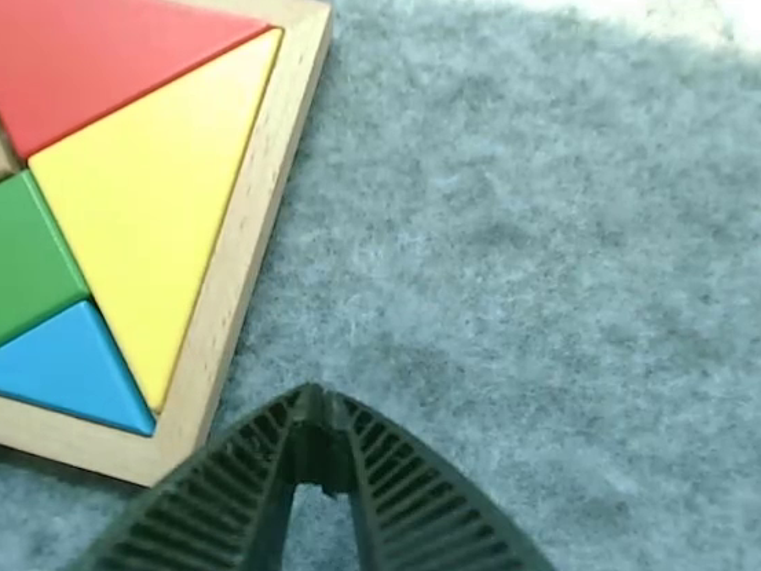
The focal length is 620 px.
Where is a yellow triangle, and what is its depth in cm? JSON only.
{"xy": [135, 186], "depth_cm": 14.0}
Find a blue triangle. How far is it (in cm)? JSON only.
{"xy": [65, 365], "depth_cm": 13.2}
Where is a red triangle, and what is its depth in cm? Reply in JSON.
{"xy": [62, 51], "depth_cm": 14.7}
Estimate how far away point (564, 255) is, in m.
0.145
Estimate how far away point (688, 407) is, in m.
0.138
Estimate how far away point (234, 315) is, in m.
0.135
